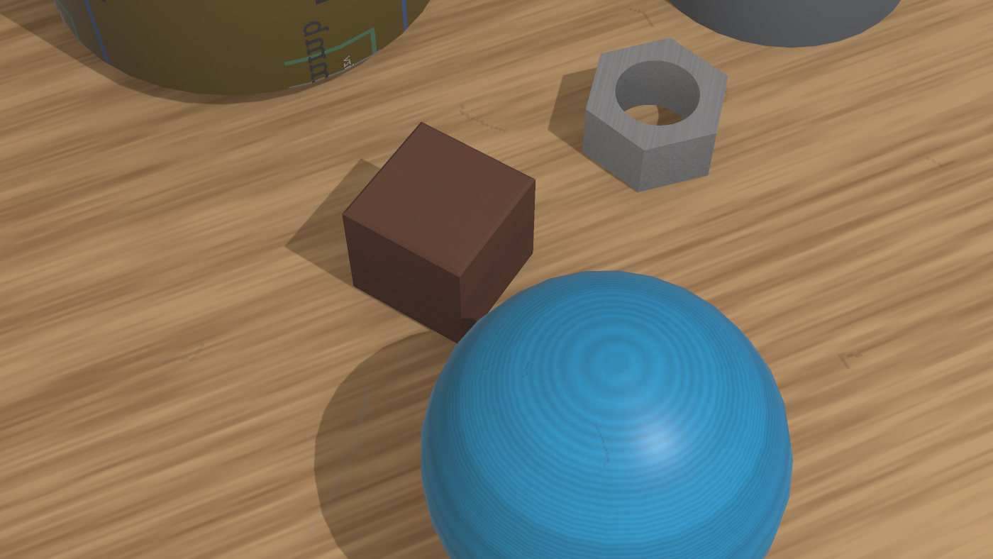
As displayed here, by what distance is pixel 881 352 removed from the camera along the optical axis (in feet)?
0.86

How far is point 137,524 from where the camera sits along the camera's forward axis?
0.24 metres

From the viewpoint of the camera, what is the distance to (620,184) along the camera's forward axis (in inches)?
11.10

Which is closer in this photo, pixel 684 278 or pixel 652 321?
pixel 652 321

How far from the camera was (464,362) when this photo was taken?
0.679ft

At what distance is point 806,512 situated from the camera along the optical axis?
0.24 m

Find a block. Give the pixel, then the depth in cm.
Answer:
[440,231], 24.6 cm

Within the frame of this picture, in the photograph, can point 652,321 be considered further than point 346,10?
No

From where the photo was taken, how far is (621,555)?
192mm

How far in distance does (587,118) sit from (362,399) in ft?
0.23

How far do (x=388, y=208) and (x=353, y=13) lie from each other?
5.1 cm

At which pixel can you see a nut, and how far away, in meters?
[657, 85], 0.288 meters

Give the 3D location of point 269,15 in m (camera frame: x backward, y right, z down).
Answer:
(-0.270, -0.043, -0.050)

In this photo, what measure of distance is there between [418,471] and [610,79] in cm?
8.7

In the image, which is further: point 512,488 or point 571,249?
point 571,249

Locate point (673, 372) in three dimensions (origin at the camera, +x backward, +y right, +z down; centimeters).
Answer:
(-19.5, 2.4, 1.3)

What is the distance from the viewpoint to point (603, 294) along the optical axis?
20.4cm

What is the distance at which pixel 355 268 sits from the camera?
26.2 cm

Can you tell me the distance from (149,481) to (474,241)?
71 mm
